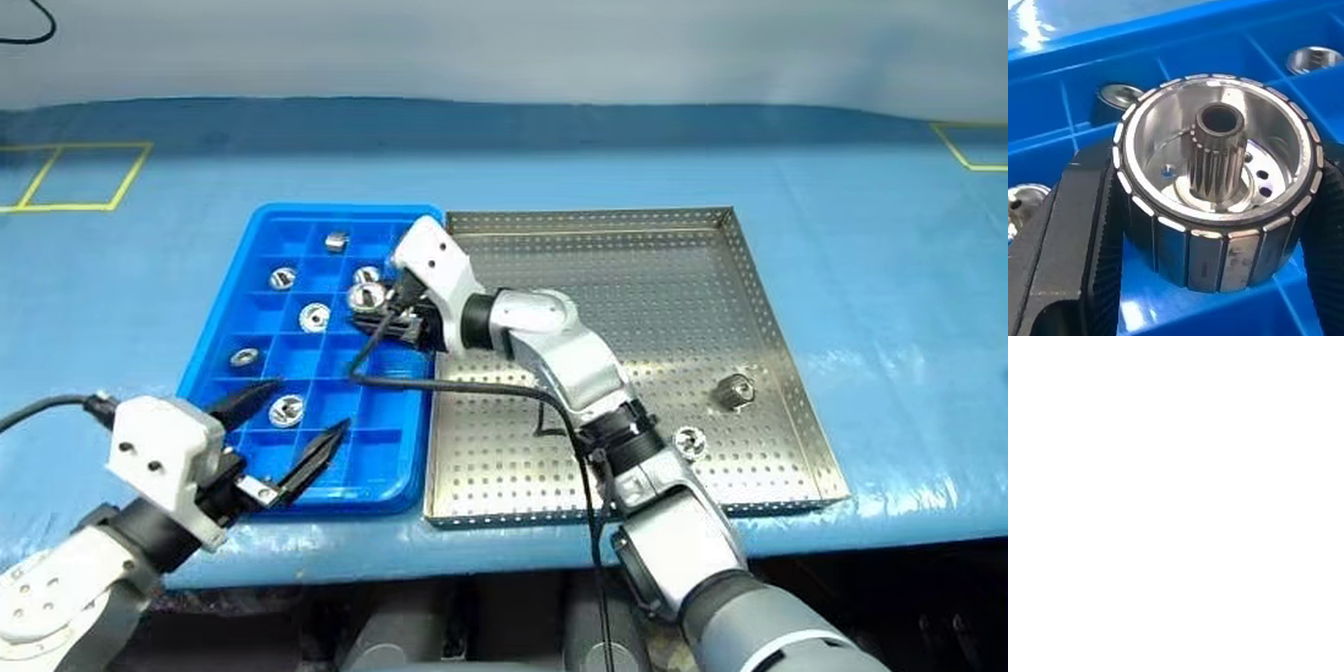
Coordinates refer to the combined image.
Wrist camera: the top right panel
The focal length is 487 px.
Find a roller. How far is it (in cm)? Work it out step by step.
Pixel: (1218, 164)
Opposite edges: (1199, 75), (1247, 286)
Size in the image = sqrt((1247 - 1199)^2 + (286 - 75)^2) = 216 px
True size ≈ 3.8 cm
Depth = focal length * true size / size in the image = 487 * 3.8 / 216 = 8.6 cm
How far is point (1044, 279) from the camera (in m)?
0.062
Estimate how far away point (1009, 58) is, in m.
0.226
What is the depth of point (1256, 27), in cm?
24.5
